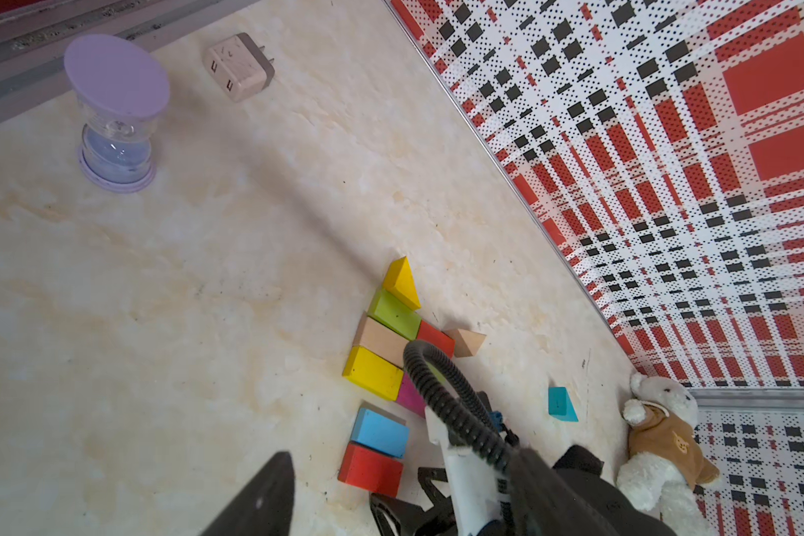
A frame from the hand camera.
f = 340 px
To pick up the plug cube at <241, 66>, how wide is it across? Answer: Around 5.1 cm across.
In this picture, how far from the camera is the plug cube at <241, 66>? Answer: 30.5 cm, roughly.
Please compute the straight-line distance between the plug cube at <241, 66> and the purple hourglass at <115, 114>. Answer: Straight line: 16.1 cm.
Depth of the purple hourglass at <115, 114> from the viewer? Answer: Depth: 17.7 cm.
